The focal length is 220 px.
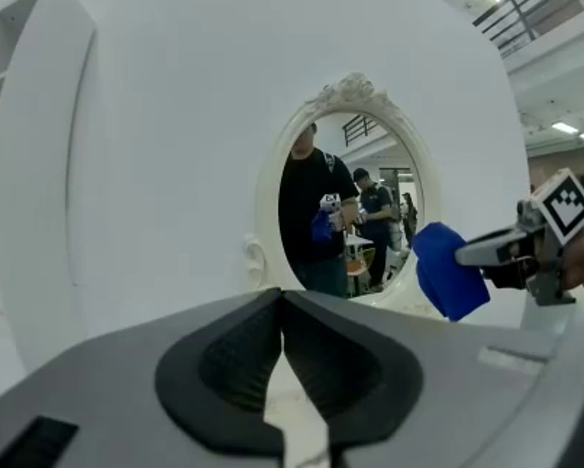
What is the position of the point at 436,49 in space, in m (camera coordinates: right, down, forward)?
(0.587, -0.668, 0.572)

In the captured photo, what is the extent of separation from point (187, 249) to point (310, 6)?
0.859m

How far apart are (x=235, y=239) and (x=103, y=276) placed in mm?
412

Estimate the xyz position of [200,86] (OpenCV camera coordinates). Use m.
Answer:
(-0.251, -0.398, 0.477)

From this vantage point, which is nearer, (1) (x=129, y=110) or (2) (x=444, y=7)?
(1) (x=129, y=110)

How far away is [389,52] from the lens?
53.9cm

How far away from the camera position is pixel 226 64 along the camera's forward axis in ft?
1.560

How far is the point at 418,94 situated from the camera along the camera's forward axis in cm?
57.5

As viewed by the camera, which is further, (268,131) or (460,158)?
(460,158)

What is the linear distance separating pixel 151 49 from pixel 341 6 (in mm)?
660

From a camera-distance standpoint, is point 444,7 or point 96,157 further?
point 444,7

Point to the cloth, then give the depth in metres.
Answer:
[445, 268], 0.285 metres

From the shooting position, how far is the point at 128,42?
1.342ft

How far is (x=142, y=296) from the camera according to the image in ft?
1.793

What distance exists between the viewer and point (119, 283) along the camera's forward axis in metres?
0.530

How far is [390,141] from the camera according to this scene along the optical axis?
0.625 meters

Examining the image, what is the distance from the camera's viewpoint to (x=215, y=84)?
48.2 centimetres

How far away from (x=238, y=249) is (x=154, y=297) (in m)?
0.280
